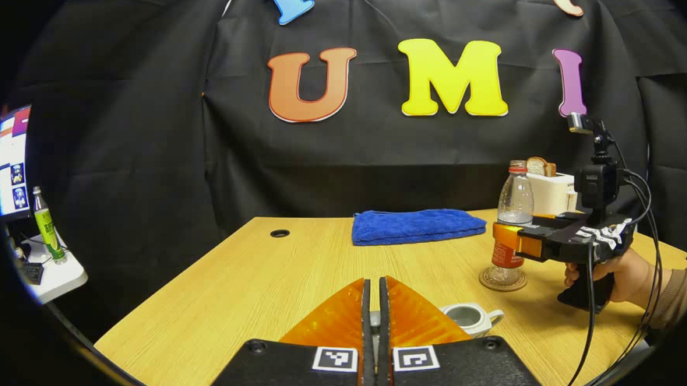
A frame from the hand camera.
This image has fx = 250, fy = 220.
<question>Relative to the camera, is the point at (233,181) nearer than the point at (203,317)? Yes or no?</question>
<answer>No.</answer>
<question>Relative to the camera, is the point at (315,54) nearer than the point at (221,324)? Yes or no?</question>
<answer>No.</answer>
<question>Relative to the camera, is the point at (231,90) nearer than the point at (544,142)? Yes or no?</question>
<answer>No.</answer>
<question>Please report the distance between the lens and the point at (453,116). Roughly is fine. Don't use digits.</question>
<answer>Sixty-four centimetres.</answer>
<question>Estimate the true distance between the point at (203,317) and the point at (221,324). Roughly is fine. Don't use digits.</question>
<answer>Three centimetres.</answer>
<question>What is the direct line distance between the point at (544,142) and the point at (233,181)? Roughly is fine. Don't use digits.</question>
<answer>One hundred three centimetres.</answer>
